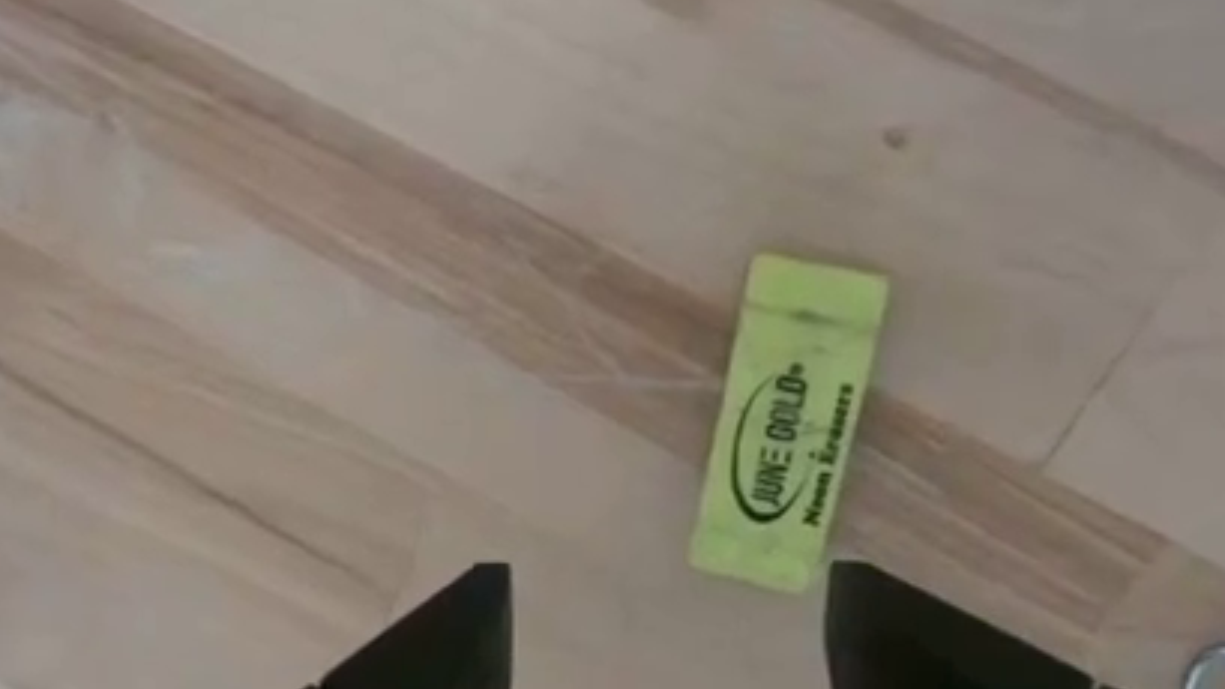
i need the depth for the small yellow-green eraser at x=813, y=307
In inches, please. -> ~5.4 in
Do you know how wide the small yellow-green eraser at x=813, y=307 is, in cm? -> ~2.0 cm
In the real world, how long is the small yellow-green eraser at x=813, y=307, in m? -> ~0.049 m
